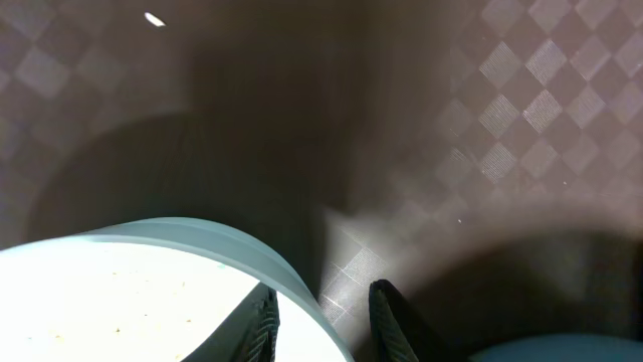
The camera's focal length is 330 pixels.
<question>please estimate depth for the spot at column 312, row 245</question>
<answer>12.0 cm</answer>
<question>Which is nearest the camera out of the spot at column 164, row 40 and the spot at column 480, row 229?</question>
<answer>the spot at column 164, row 40</answer>
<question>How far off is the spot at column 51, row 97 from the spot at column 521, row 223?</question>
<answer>17.0 cm</answer>
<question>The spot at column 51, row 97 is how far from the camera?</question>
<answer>10.0 cm</answer>
